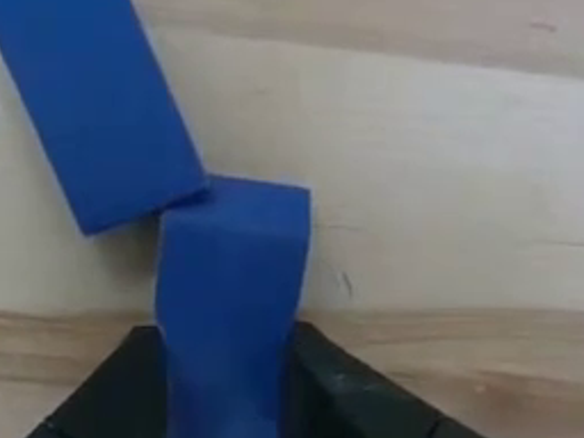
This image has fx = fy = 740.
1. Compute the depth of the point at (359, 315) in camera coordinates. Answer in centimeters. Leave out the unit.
11.5
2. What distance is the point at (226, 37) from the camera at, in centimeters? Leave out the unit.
10.7
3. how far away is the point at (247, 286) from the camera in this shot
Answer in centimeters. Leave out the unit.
10.5
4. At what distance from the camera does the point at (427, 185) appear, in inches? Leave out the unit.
4.5
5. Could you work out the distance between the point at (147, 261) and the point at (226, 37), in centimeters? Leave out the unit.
3.5
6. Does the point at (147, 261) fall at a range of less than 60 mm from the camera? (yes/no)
no
